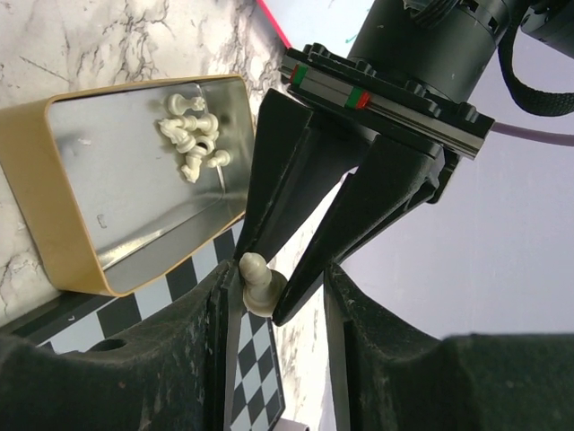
Does the gap between the lens and the spot at pixel (5,255) exceed 30 centimeters? -> Nope.
Which is the more faraway one, the spot at pixel (24,56) or the spot at pixel (566,34)? -> The spot at pixel (24,56).
Say the depth of the spot at pixel (190,103). -> Approx. 32.1 centimeters.
Is the camera more than 20 centimeters away from the spot at pixel (263,166)? -> Nope.
How far do you reckon the spot at pixel (263,166) is from the spot at pixel (566,34)? -> Approx. 13.9 centimeters.
From this vantage point, how far off is the spot at pixel (311,203)? -> Approx. 17.1 centimeters.
depth of the spot at pixel (122,18) -> Approx. 28.6 centimeters.
Next, the distance between the spot at pixel (190,103) and the spot at pixel (5,255). -> Approx. 17.2 centimeters.
